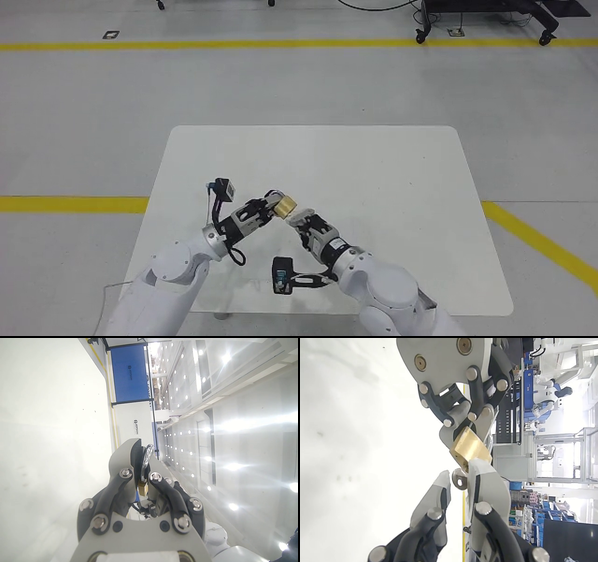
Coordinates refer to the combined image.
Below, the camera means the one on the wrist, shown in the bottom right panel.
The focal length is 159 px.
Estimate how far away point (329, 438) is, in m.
0.207
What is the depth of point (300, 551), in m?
0.177
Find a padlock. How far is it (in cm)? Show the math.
Position in the image: (470, 447)
Edges: (457, 462), (482, 441)
Span in the image = √((482 − 457)² + (462 − 441)²) = 33 px
True span ≈ 3.2 cm
Depth = focal length × true span ÷ span in the image = 159 × 3.2 ÷ 33 = 15.4 cm
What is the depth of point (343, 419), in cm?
22.3
